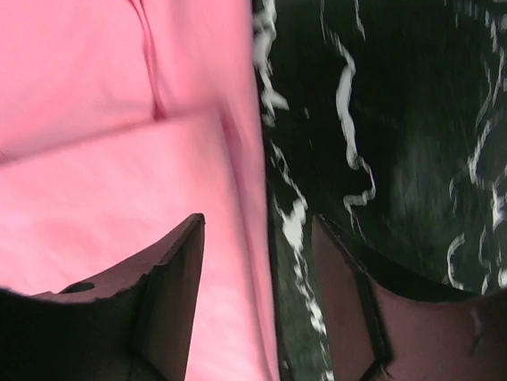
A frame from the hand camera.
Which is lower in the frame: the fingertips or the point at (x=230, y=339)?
The point at (x=230, y=339).
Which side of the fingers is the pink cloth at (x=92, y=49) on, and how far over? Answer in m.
Left by 0.090 metres.
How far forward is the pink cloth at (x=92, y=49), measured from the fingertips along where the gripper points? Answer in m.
~0.094 metres.
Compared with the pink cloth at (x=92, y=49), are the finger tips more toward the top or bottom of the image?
Bottom.
